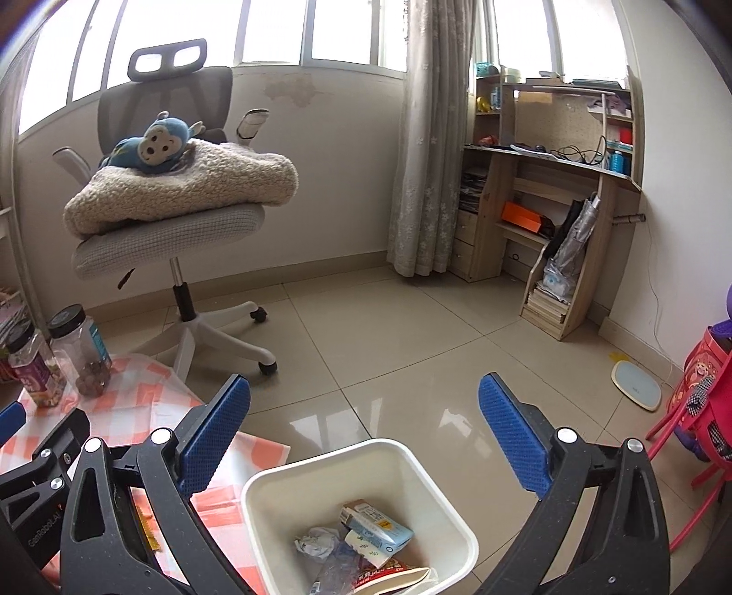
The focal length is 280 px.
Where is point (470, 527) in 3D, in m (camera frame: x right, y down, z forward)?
(0.218, 0.476, 0.415)

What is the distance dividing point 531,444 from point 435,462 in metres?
0.620

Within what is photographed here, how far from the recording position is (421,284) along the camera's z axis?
139.5cm

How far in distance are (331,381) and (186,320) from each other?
489 millimetres

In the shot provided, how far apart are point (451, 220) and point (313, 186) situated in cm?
69.3

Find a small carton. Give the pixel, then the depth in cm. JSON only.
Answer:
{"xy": [375, 526], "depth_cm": 33.5}

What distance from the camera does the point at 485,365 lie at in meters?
0.875

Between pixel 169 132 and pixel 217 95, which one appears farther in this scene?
pixel 217 95

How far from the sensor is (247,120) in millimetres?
567

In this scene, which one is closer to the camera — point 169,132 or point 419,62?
point 169,132

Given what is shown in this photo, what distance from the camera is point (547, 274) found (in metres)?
1.011

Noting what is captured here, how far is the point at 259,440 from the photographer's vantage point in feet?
1.247

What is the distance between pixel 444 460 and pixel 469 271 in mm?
1058

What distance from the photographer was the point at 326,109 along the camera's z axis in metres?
1.090

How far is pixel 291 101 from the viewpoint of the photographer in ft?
3.294

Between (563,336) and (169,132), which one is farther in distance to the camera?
(563,336)

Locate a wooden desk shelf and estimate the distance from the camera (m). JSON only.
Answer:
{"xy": [549, 183], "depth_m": 1.122}

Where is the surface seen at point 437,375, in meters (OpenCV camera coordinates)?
(0.220, 0.237, 0.837)

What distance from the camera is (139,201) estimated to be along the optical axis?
0.382 metres

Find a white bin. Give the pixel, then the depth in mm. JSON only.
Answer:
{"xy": [431, 488], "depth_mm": 276}
